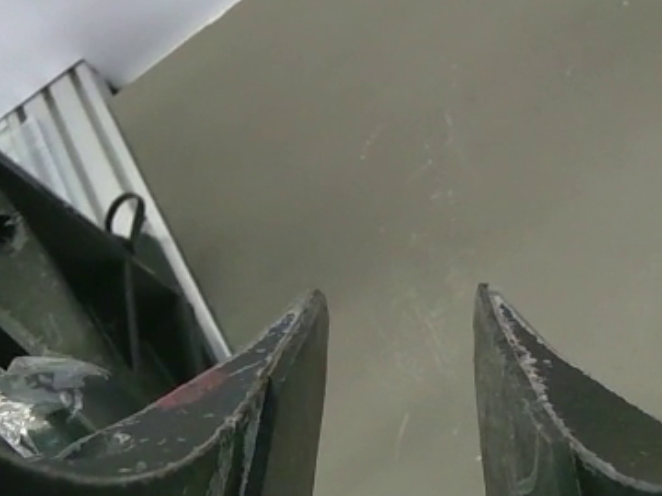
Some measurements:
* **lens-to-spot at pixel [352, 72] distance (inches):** 22.1
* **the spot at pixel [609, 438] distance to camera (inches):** 3.0
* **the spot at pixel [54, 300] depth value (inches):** 6.6
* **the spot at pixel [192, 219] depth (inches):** 22.5
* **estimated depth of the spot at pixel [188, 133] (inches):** 23.8
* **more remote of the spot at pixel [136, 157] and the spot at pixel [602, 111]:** spot at pixel [136, 157]
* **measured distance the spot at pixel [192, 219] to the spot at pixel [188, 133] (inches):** 3.2
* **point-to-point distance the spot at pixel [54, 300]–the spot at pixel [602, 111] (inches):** 15.8
